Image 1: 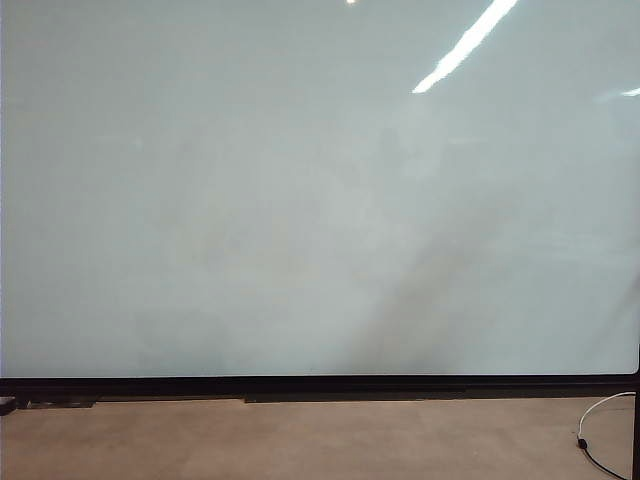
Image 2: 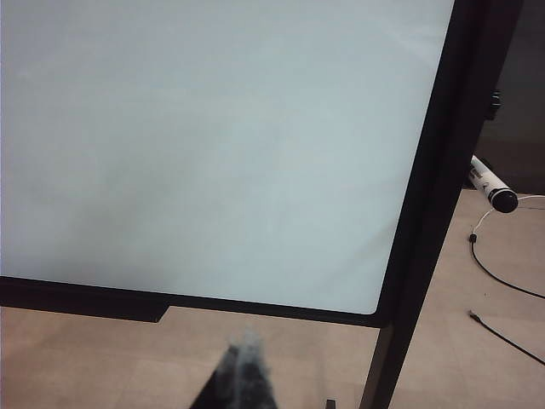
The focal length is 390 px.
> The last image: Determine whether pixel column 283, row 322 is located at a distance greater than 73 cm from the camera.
Yes
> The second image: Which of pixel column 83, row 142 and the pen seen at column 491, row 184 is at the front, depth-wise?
The pen seen at column 491, row 184
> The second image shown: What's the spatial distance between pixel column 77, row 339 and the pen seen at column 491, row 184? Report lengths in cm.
118.2 cm
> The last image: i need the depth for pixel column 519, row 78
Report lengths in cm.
176.3 cm
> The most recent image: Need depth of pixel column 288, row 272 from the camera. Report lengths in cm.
36.5 cm
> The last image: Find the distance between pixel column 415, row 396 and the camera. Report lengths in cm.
103.1 cm
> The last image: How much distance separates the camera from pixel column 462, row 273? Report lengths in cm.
146.9 cm
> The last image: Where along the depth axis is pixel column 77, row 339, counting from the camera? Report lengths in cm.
111.2 cm
